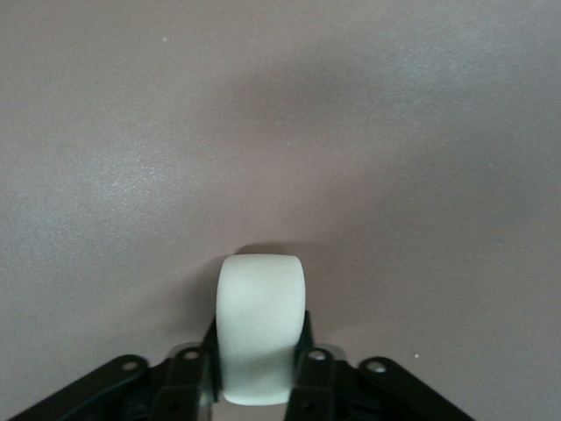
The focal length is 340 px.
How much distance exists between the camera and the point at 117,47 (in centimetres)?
13.8

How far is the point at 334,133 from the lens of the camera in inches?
5.91

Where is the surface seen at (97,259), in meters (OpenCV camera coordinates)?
(-0.085, 0.020, 0.154)

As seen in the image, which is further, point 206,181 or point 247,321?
point 206,181

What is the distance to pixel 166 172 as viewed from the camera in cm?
14.8

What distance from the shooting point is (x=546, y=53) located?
15.0 cm

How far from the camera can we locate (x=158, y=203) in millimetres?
151

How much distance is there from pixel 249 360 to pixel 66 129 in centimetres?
12.2

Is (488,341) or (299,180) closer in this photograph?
(299,180)

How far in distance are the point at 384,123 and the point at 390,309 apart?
0.294 ft

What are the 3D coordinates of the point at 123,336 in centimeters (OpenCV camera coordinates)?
(-7.7, 5.9, 16.2)

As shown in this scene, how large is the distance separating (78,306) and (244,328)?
0.085 meters

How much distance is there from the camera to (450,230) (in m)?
0.162

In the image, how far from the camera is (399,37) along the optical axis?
0.144 m

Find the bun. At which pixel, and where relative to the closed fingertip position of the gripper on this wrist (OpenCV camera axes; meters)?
(260, 338), offset (0.002, -0.015, -0.035)

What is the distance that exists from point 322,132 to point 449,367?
0.139m

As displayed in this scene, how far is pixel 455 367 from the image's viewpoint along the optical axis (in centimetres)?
17.7
